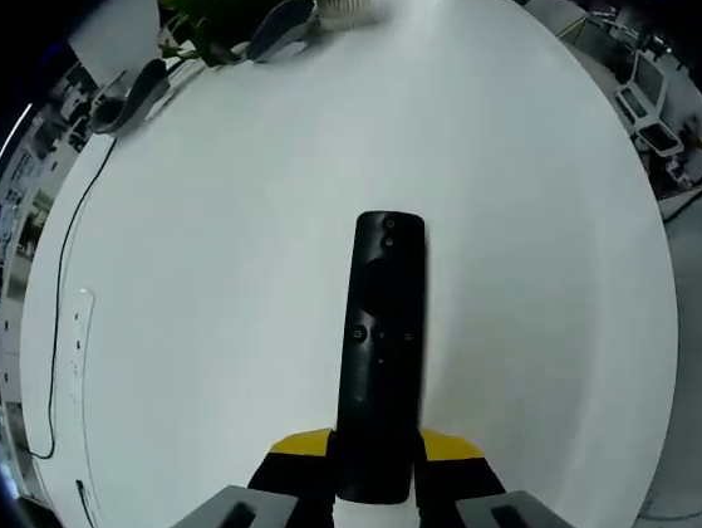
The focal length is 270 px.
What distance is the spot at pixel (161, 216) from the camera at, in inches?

The camera is 8 inches from the spot at pixel (161, 216).

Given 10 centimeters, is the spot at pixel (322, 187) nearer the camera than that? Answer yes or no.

No

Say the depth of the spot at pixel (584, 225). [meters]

Estimated at 0.14 meters.

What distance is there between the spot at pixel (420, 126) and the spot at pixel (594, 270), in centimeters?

That's roughly 17 centimeters.

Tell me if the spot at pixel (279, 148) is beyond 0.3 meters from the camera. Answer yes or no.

No

